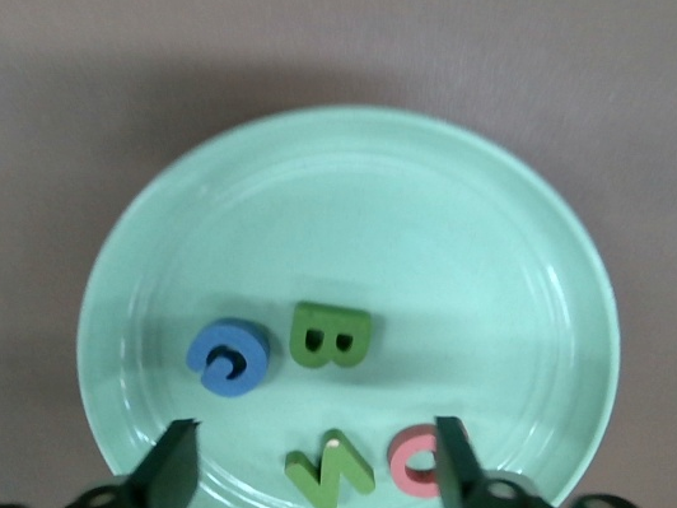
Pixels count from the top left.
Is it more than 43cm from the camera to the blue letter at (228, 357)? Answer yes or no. no
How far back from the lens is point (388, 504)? roughly 21.6cm
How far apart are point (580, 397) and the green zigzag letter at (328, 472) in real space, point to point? roughly 10.8cm
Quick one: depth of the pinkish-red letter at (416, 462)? roughly 21.2cm
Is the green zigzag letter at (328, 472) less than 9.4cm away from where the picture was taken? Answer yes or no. no
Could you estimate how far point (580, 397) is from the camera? roughly 18.6cm
